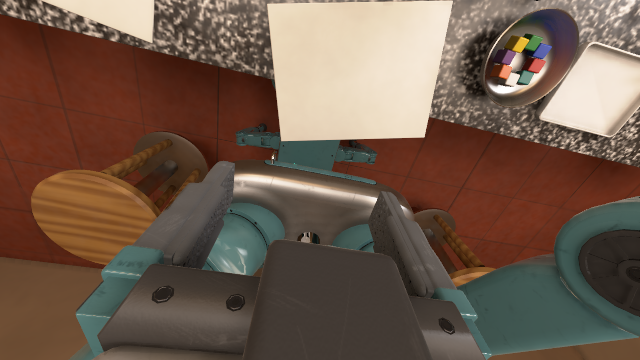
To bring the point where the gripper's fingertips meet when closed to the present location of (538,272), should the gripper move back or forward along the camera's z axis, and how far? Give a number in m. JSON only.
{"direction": "forward", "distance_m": 0.054}

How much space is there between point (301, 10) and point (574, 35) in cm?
37.9

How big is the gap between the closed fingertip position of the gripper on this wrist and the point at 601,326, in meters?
0.244

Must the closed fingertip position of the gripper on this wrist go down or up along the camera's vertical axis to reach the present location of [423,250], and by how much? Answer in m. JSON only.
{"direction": "down", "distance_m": 0.024}

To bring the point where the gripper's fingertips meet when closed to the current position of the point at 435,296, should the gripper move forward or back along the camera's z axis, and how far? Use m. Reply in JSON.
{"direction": "back", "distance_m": 0.066}

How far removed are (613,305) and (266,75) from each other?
1.436ft

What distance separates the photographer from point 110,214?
0.767 m

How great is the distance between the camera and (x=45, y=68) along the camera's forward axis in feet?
3.827

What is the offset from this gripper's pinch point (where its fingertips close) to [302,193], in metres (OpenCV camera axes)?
(-0.026, 0.017, 0.314)

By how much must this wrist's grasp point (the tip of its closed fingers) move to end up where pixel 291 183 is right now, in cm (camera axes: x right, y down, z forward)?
(-4.8, -0.3, 30.8)

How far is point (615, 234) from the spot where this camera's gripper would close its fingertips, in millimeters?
213

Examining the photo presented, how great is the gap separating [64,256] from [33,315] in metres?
0.414

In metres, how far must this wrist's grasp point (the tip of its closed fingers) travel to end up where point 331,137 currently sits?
0.278

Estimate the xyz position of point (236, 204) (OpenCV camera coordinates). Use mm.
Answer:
(-165, 48, 464)

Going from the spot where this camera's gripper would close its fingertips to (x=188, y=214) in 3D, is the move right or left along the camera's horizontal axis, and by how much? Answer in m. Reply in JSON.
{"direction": "left", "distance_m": 0.046}

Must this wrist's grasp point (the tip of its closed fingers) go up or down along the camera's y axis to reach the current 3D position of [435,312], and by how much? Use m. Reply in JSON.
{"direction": "down", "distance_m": 0.031}

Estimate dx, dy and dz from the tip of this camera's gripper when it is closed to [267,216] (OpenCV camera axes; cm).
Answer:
(-9.6, 6.3, 31.2)

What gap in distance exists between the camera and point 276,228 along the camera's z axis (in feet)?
1.568

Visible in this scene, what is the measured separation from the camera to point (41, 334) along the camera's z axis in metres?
1.443

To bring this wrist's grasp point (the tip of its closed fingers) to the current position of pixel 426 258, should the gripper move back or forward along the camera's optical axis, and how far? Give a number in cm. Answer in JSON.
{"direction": "back", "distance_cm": 5.1}
